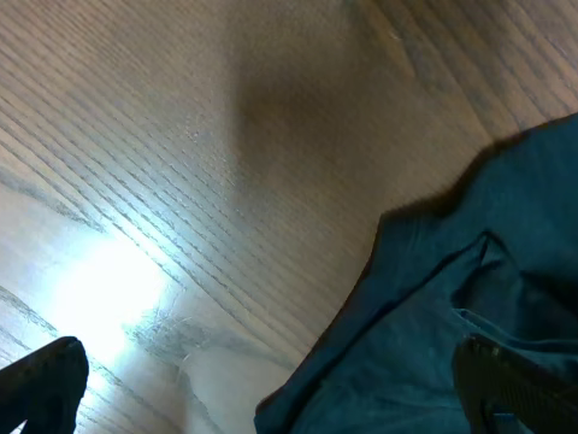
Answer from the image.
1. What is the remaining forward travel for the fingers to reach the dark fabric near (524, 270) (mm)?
143 millimetres
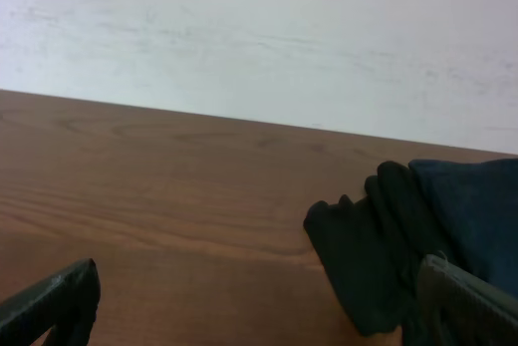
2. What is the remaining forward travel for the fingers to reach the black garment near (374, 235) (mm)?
214 millimetres
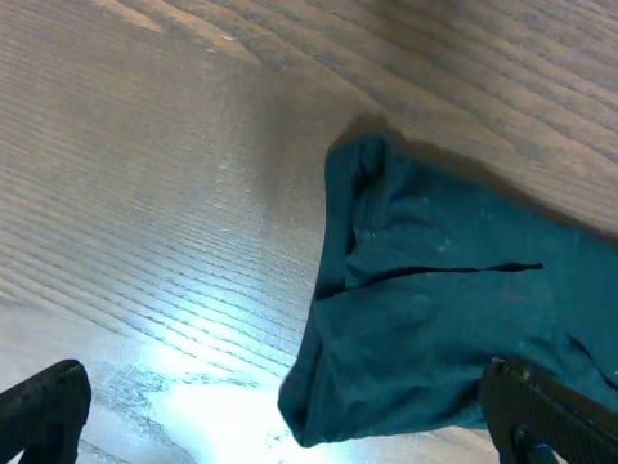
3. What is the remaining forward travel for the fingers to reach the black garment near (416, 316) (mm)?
128 millimetres
